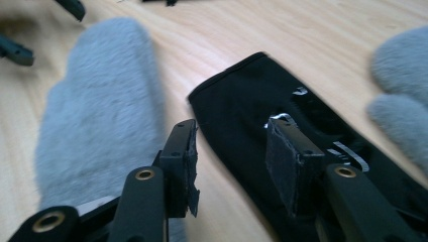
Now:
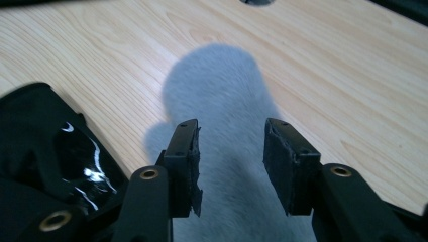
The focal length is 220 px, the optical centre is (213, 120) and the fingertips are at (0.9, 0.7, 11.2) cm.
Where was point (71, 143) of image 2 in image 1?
[309, 104]
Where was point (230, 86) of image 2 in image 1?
out of view
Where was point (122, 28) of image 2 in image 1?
[301, 15]
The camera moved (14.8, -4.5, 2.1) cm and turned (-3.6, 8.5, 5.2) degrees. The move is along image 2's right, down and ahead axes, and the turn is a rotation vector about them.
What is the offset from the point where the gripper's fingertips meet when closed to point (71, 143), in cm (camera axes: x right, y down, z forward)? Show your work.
Same point in image 1: (309, 104)
Lens distortion: small
Corrected for the turn = (309, 104) rotated by (3.6, -8.5, -5.2) degrees = (271, 84)
Parallax in x = 271 - 71 = 200 px
Pixels from centre = 271 - 213 = 58 px
Depth = (focal length · move right - pixels from centre · move ahead) / parallax = (220 · 14.8 - 58 · 2.1) / 200 = (3256 - 121.8) / 200 = 3134.2 / 200 = 15.7 cm
Right of the camera ≈ -10.3 cm
Down from the camera ≈ 1.7 cm
From the fingertips = (right, down, depth) - fingertips = (-10.3, 1.7, 15.7) - (0.9, 0.7, 11.2) = (-11.2, 1.0, 4.5) cm
Between the fingers? no
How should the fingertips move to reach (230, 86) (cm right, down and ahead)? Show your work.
Same point in image 1: out of view, so can't triangulate
Depth by eye ≈ 19.2 cm
Right of the camera = (x - centre x) · depth / focal length = (230 - 213) · 19.2 / 220 = 1.5 cm
Down from the camera = (y - centre y) · depth / focal length = (86 - 120) · 19.2 / 220 = -3.0 cm
From the fingertips = (right, down, depth) - fingertips = (1.5, -3.0, 19.2) - (0.9, 0.7, 11.2) = (0.6, -3.7, 8.0) cm
Between the fingers? no
